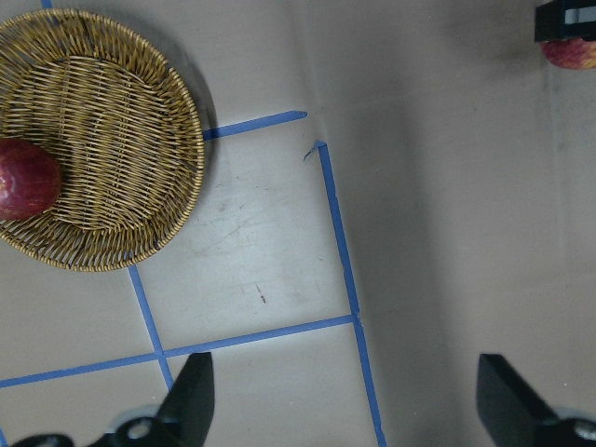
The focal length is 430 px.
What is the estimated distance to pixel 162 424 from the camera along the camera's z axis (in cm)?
10.9

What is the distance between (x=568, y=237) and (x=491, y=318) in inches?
4.84

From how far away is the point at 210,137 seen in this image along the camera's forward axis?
447mm

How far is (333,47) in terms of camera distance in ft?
1.40

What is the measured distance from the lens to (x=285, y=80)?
43.4 cm

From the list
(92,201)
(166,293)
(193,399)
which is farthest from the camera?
(166,293)

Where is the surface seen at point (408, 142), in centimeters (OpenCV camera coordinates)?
(11.0, -8.4, 44.7)

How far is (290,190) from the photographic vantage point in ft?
1.51

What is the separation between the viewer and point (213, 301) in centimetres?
48.9

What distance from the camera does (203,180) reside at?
0.46m

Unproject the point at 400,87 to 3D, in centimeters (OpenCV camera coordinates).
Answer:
(10.0, -13.7, 43.5)

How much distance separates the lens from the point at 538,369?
507mm

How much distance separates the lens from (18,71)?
416mm

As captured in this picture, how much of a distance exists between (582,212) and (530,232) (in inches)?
2.31

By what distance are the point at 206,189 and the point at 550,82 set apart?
37.0 cm

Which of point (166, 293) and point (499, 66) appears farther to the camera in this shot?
point (166, 293)

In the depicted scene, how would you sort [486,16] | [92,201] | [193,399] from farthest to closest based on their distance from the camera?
[92,201] → [486,16] → [193,399]

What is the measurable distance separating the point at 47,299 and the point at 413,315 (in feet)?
1.37

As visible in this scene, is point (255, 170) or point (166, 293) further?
point (166, 293)

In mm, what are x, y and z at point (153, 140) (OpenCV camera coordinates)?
(-152, -84, 440)

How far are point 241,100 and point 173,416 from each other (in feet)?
1.22

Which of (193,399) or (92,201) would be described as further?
(92,201)

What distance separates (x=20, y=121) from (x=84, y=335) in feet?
0.80
